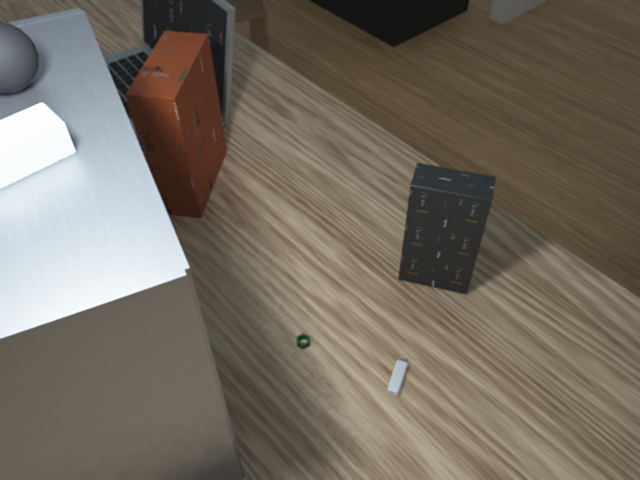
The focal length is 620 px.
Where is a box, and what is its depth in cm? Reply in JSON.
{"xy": [444, 226], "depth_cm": 72.2}
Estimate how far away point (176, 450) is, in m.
0.533
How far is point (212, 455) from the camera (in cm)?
56.8
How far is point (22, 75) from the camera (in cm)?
49.9
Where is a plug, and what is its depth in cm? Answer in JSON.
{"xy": [397, 376], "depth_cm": 71.2}
